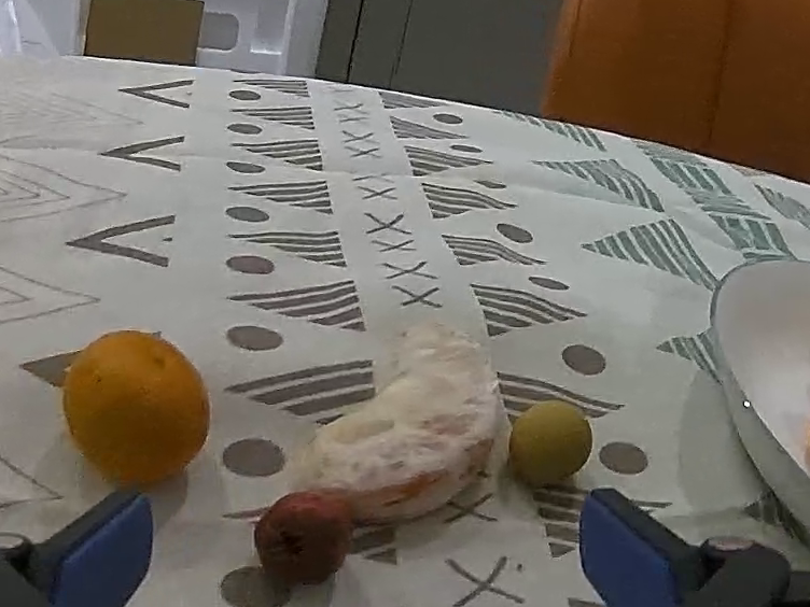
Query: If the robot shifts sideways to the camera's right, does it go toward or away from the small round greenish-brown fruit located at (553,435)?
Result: toward
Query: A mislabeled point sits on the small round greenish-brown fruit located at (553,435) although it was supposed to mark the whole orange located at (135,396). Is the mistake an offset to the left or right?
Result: right
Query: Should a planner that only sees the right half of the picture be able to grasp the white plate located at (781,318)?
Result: yes
